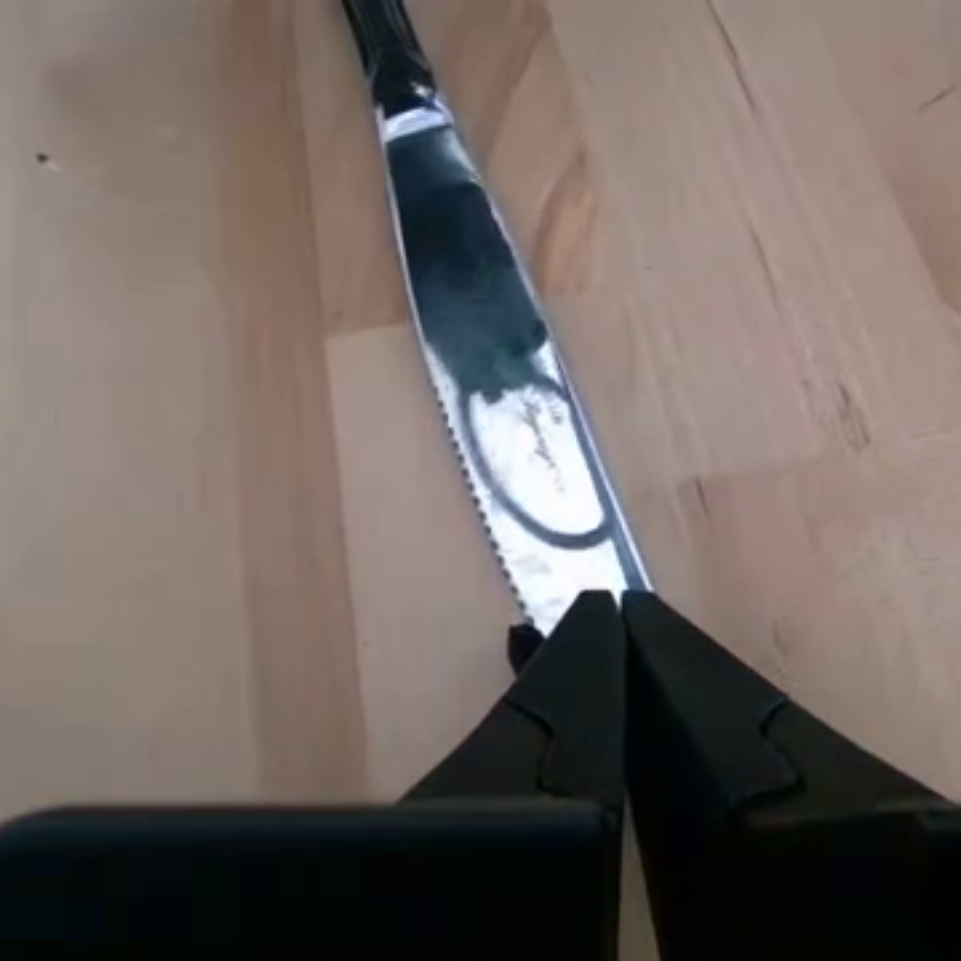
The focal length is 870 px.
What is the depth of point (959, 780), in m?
0.11
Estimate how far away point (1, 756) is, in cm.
12.0
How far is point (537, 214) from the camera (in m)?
0.15
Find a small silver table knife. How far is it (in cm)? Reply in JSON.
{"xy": [484, 401], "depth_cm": 13.2}
